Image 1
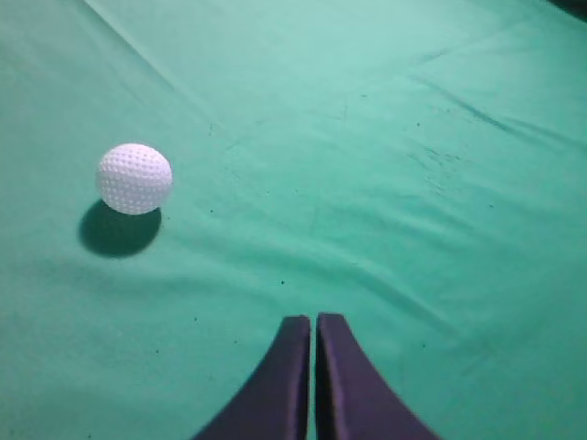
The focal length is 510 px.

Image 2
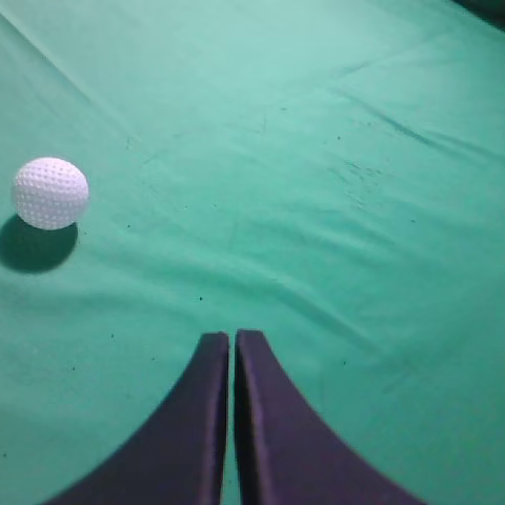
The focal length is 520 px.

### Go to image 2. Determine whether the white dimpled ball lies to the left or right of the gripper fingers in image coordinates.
left

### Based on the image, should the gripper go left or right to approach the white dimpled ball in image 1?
left

